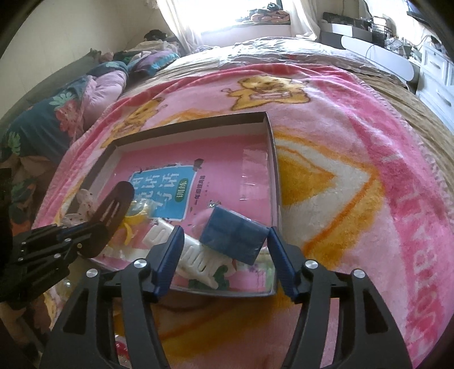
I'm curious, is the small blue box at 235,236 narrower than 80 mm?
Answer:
Yes.
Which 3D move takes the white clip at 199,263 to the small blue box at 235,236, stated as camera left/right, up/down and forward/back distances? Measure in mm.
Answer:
right: 26, up: 21, back: 0
